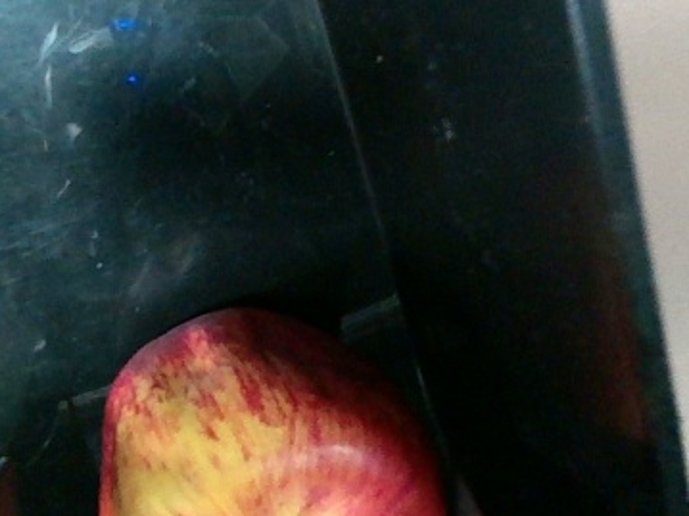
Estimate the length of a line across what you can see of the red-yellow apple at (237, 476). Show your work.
Real span ≈ 6.4 cm
Edges: (100, 476), (438, 476)
Span in the image = 438 − 100 = 338 px
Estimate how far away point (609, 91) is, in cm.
7.7
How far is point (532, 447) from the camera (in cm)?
13.6
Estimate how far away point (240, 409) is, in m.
0.13
